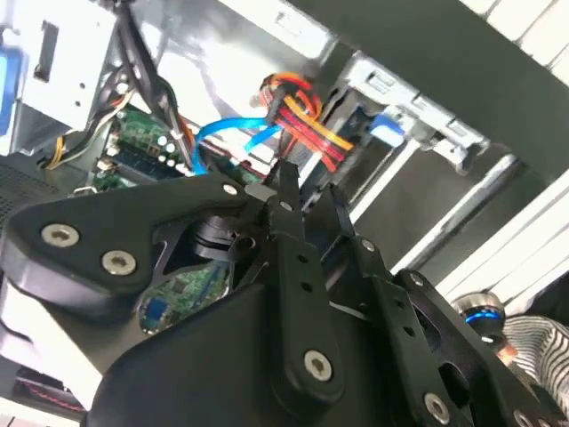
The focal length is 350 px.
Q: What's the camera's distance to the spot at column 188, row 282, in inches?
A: 17.1in
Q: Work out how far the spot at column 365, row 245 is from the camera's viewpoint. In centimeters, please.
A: 12.2cm
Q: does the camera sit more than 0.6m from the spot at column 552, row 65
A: no
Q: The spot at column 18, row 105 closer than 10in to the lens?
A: yes
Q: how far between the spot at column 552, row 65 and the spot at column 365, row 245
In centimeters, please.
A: 31.9cm
